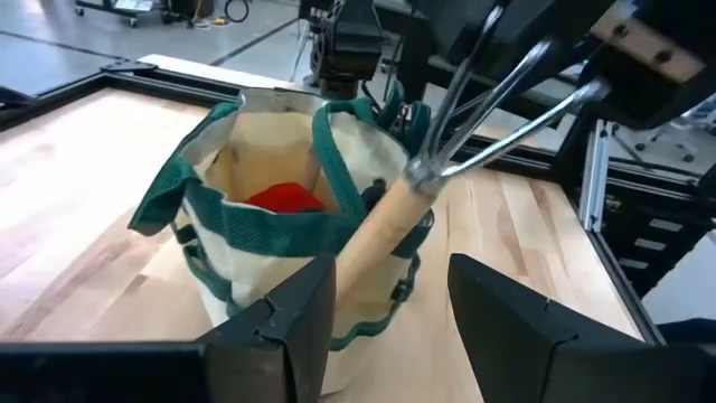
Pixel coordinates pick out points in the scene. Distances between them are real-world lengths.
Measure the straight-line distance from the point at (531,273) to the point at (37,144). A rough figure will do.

It comes to 23 inches.

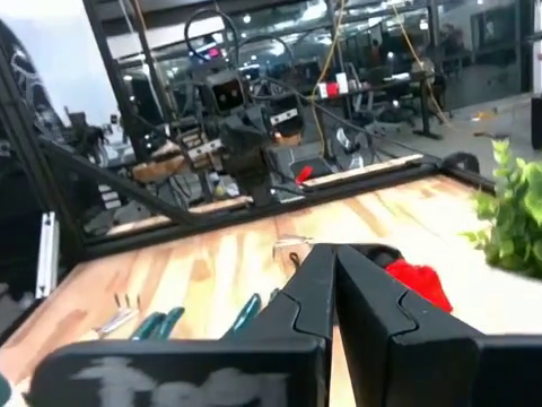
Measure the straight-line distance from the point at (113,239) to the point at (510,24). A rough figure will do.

It comes to 213 inches.

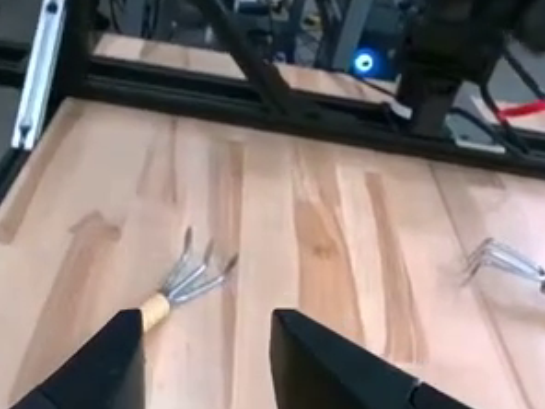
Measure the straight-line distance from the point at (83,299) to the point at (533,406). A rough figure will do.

It comes to 11 inches.

